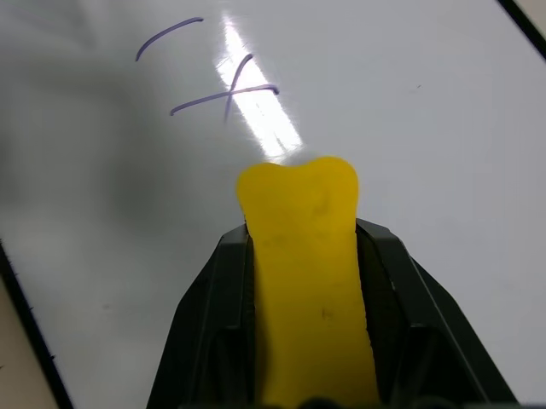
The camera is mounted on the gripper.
The distance separating the surface at (x=67, y=262) and the surface at (x=370, y=369) is roughly ten centimetres.
In camera coordinates, the yellow eraser seen at (x=299, y=282) has a depth of eight centimetres.
Of the surface at (x=370, y=369) and the surface at (x=269, y=63), the lower depth value goes to the surface at (x=370, y=369).
From the lens, the surface at (x=180, y=354) is about six centimetres away.
A straight line from the surface at (x=180, y=354) to the yellow eraser seen at (x=299, y=282) would be three centimetres long.
